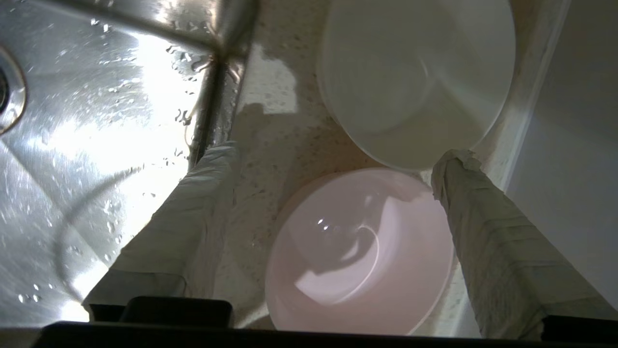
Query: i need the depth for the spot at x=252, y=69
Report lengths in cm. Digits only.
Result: 19.5
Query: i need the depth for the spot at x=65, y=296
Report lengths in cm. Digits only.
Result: 36.5
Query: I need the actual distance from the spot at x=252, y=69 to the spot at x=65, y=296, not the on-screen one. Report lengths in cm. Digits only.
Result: 37.1
